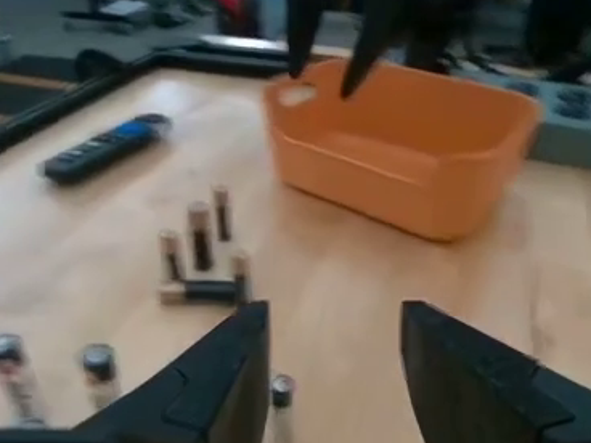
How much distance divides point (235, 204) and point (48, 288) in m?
0.16

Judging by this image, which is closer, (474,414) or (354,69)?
(474,414)

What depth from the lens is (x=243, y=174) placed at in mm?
485

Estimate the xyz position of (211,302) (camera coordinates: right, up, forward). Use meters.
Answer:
(-0.055, -0.053, 0.339)

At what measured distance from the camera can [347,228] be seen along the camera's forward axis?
41.1 centimetres

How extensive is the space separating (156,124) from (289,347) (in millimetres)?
319

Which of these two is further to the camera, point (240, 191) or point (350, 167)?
point (240, 191)

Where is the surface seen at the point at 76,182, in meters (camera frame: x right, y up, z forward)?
(-0.198, 0.035, 0.469)

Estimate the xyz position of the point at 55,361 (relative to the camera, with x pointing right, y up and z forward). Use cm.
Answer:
(-13.9, -8.1, 29.6)

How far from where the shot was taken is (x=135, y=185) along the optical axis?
46.7cm

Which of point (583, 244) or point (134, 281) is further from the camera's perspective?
point (583, 244)

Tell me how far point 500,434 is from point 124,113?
608mm

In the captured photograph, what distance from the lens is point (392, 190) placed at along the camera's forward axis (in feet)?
1.26

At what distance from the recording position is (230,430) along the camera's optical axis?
0.07m

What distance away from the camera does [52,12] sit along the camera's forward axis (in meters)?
4.82

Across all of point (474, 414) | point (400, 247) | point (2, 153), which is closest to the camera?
point (474, 414)

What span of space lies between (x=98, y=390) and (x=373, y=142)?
0.37 metres

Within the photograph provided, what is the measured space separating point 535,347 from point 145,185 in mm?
338

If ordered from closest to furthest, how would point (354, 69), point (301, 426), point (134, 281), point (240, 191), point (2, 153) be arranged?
1. point (301, 426)
2. point (354, 69)
3. point (134, 281)
4. point (240, 191)
5. point (2, 153)

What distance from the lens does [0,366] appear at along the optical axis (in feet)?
0.79

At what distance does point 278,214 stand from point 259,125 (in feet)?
0.60

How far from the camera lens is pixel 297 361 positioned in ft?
0.98

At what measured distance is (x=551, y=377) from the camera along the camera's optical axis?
7.1 cm
